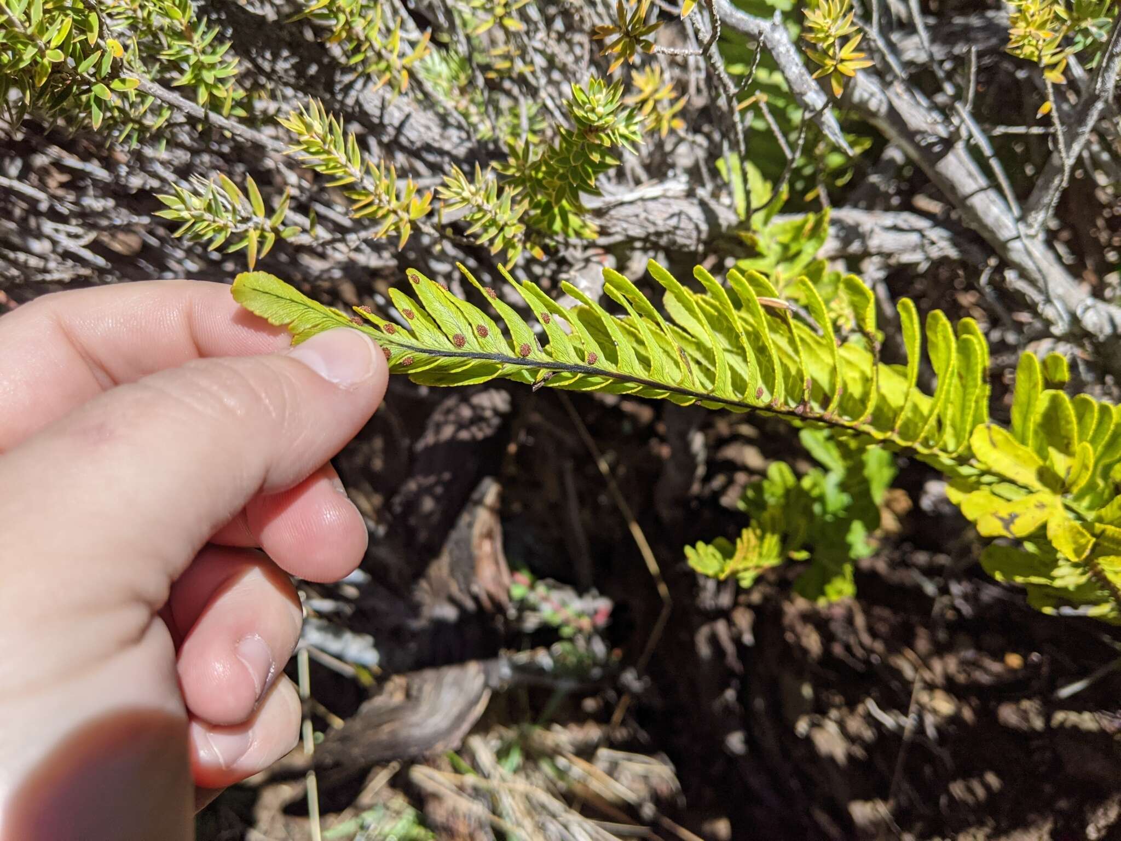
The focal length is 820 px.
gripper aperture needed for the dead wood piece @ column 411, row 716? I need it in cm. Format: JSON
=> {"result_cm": 2.2}
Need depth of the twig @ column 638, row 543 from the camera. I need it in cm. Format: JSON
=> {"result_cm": 23.6}
